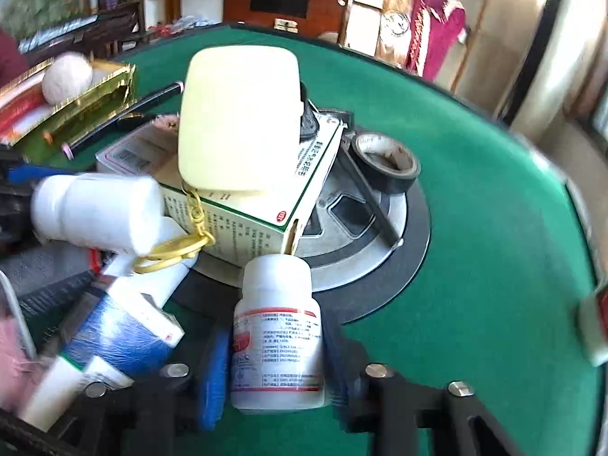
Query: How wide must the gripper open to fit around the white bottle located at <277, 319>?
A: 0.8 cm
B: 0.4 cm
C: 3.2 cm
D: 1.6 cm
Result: C
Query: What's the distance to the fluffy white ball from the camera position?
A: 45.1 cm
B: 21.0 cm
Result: B
